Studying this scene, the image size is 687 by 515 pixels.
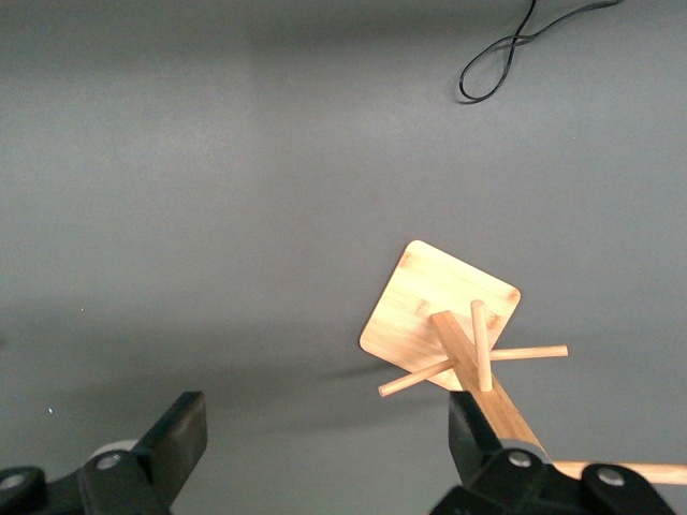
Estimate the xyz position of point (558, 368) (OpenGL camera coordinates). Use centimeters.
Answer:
(28.4, -14.7, -55.3)

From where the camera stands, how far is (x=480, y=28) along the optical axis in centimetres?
49.1

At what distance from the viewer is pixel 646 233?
0.522 meters

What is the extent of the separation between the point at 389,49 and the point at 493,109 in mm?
146

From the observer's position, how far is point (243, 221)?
1.756ft

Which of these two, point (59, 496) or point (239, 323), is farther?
point (239, 323)

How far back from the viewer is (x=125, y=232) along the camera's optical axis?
542 millimetres

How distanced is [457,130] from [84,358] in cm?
58.6

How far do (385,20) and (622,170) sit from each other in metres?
0.343

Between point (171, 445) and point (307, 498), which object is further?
point (307, 498)

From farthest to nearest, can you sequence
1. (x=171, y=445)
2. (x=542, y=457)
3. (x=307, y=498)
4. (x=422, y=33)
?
(x=307, y=498) → (x=422, y=33) → (x=542, y=457) → (x=171, y=445)

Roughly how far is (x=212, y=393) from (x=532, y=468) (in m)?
0.544

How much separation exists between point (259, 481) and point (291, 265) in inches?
12.58

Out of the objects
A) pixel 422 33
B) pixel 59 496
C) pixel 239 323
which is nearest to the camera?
pixel 59 496

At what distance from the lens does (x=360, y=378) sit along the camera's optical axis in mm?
563

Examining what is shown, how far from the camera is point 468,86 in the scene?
502mm

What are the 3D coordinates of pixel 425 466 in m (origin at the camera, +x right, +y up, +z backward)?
(0.111, -0.292, -0.581)

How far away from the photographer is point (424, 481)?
0.585 metres

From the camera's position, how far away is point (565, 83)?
49.8 cm

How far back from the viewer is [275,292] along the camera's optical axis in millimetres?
548

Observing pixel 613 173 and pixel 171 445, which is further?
pixel 613 173

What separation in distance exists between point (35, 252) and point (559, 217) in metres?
0.687

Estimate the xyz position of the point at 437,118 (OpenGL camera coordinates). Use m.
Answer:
(0.112, 0.173, -0.508)
